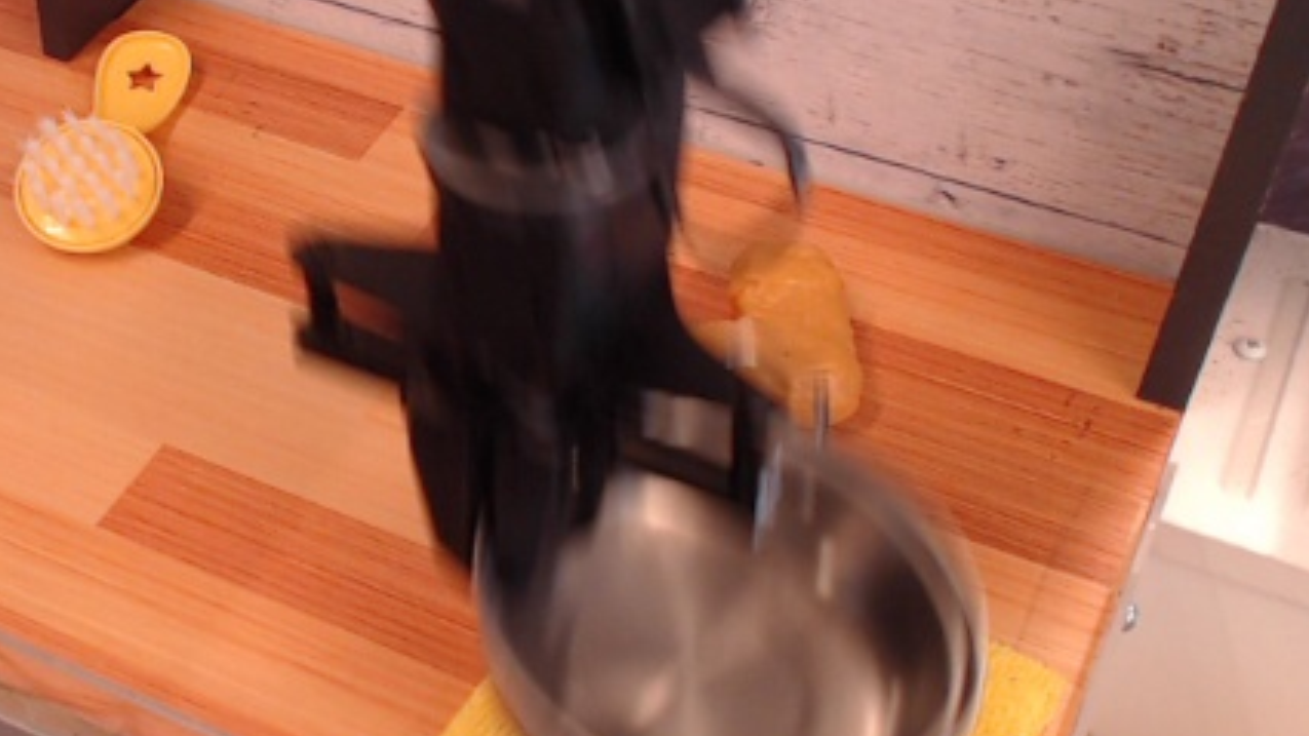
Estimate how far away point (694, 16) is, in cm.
30.6
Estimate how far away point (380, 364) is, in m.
0.376
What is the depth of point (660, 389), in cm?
33.4
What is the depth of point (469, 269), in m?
0.336
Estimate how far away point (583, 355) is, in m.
0.341
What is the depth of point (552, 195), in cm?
30.8
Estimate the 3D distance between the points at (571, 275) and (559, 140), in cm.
2.9
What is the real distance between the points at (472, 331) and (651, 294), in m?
0.036
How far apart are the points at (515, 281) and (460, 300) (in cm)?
1.4
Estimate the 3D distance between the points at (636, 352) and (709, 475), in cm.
2.7
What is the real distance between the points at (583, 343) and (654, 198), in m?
0.032
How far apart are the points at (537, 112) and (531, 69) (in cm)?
0.8
